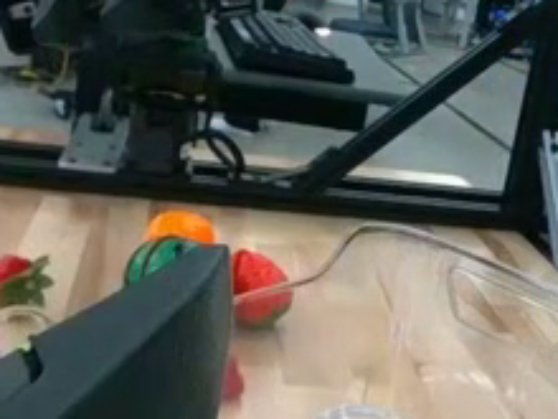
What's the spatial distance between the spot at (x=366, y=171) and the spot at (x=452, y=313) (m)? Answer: 0.244 m
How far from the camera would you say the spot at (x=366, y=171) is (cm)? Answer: 72.4 cm
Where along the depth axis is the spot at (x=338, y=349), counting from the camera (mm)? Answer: 452 mm
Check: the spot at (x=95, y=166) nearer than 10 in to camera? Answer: no
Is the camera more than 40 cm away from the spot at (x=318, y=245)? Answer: yes
